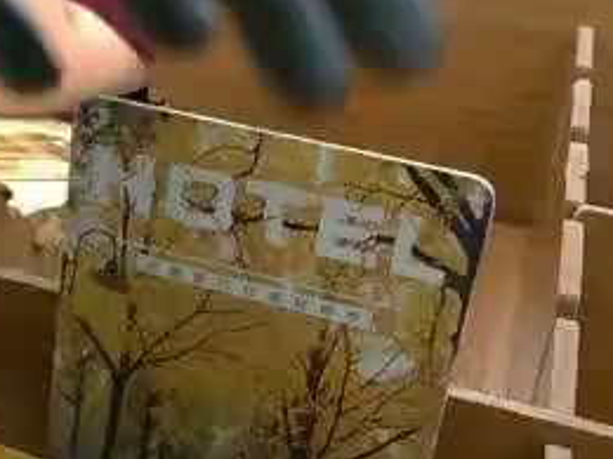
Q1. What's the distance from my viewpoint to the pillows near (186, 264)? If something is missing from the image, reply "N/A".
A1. N/A

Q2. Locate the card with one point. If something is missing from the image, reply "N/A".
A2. (262, 321)

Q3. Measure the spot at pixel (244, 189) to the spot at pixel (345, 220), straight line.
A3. 1.2 centimeters

